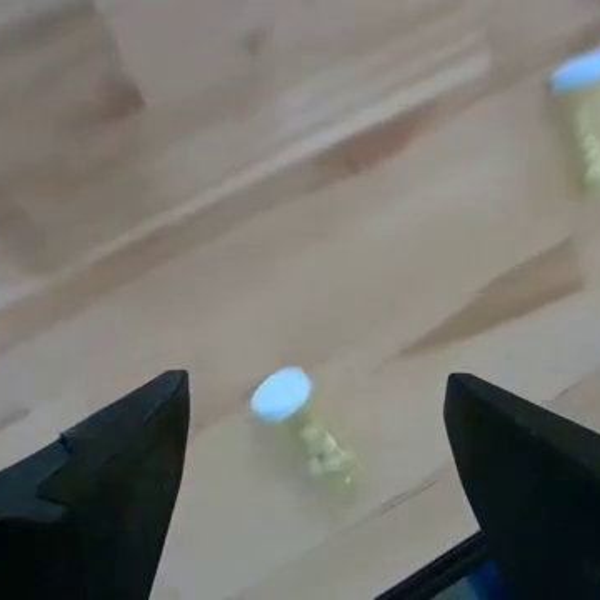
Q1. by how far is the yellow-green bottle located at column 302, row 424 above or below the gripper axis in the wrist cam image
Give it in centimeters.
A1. Down 8.6 cm

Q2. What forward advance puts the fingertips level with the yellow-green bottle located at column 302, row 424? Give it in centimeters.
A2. 12.6 cm

